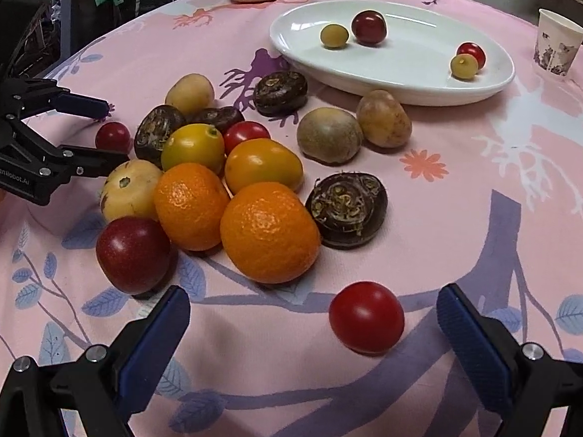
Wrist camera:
**Question:** If the robot picked up the paper cup, which horizontal direction would it need to carry it to reach the large orange @ x=270, y=234?
**Answer:** left

**Question:** To reach the smaller tan fruit @ x=190, y=95, which way would the paper cup need to slide across the image, right or left?
**Answer:** left

**Question:** The large orange @ x=270, y=234 doesn't move. Which way, right or left, does the white plate @ x=409, y=66 need to travel in the image to reach it?
**Answer:** left

**Question:** Does moving the paper cup to where the large orange @ x=270, y=234 is mean moving it farther from the camera or closer to the camera?
**Answer:** closer

**Question:** If someone slid the paper cup over to the large orange @ x=270, y=234, would it travel up or down in the frame?
**Answer:** down

**Question:** does moving the large orange @ x=270, y=234 to the white plate @ x=409, y=66 mean bringing it closer to the camera or farther from the camera?
**Answer:** farther

**Question:** Does the large orange @ x=270, y=234 have a width below 6 centimetres? True or false?
**Answer:** true

